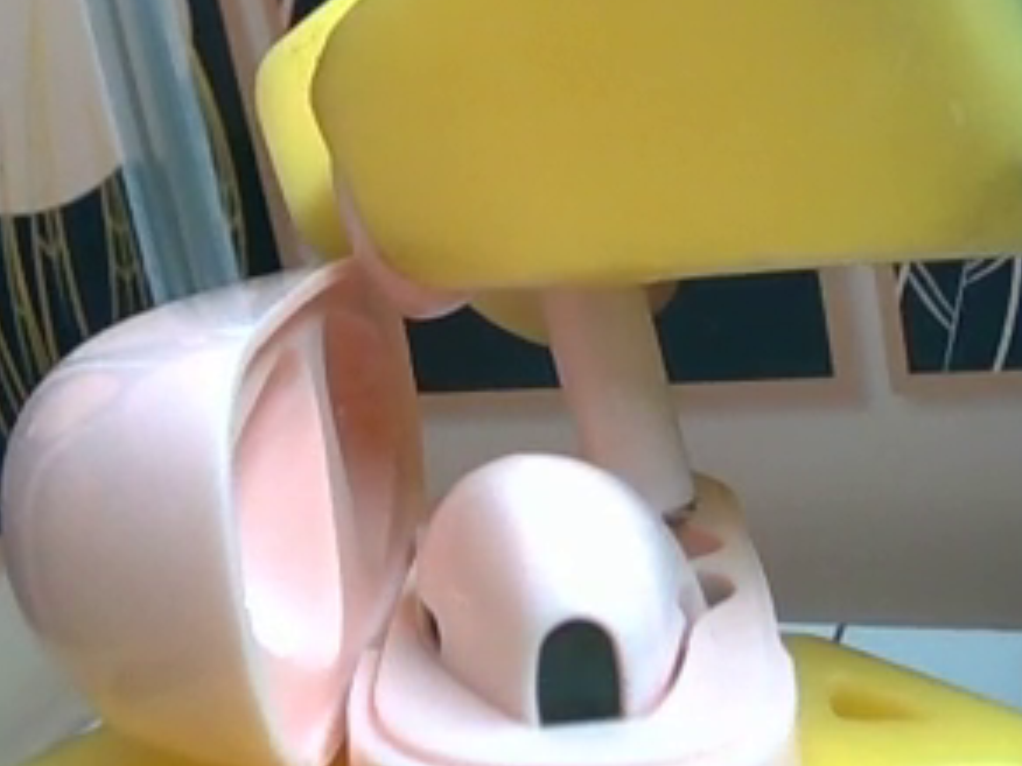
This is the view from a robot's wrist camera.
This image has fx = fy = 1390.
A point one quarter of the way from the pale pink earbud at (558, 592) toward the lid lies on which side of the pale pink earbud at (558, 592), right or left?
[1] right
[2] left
2
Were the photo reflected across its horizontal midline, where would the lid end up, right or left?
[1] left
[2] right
1
